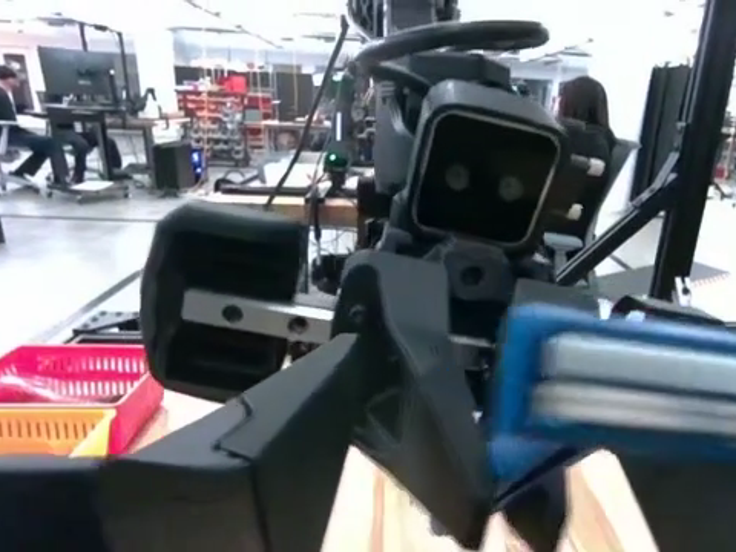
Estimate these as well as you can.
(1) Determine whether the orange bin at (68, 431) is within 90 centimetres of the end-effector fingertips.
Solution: Yes.
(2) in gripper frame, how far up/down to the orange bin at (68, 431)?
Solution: Down: 19.5 centimetres.
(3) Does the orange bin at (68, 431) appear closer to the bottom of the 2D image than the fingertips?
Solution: Yes.
